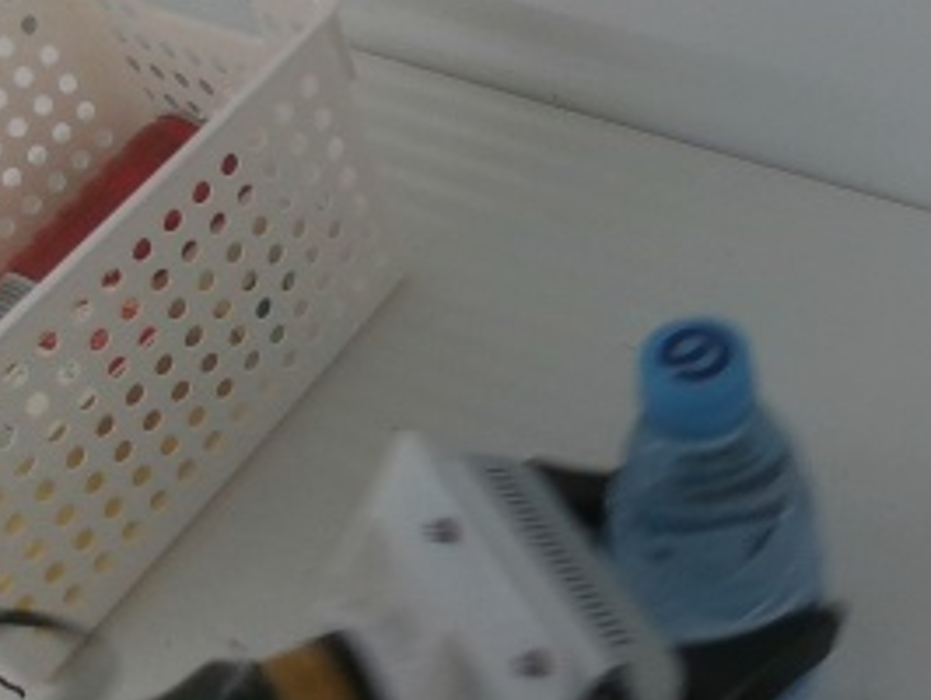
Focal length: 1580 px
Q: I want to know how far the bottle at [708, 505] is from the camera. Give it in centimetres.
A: 44.6 centimetres
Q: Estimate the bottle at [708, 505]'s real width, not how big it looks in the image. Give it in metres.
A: 0.056 metres
